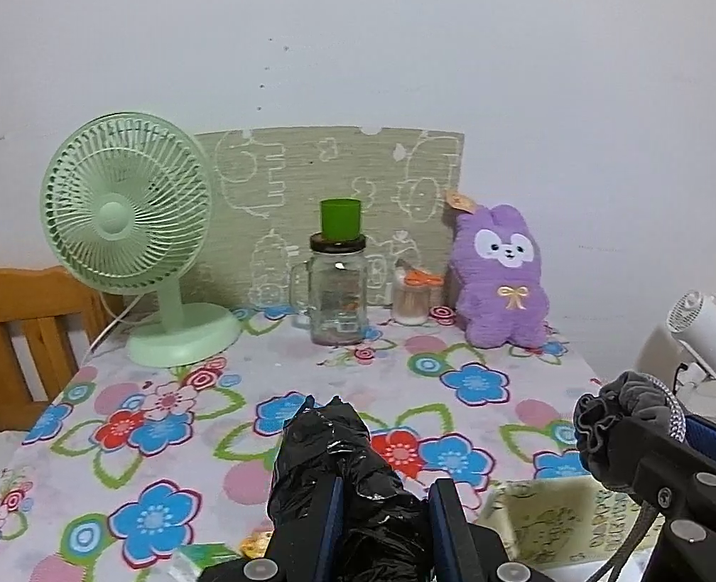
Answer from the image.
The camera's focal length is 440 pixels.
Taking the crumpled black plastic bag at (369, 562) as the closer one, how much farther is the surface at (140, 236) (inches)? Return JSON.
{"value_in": 13.7}
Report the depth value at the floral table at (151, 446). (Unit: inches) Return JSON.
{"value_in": 15.2}
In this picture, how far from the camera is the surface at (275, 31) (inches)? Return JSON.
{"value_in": 22.1}
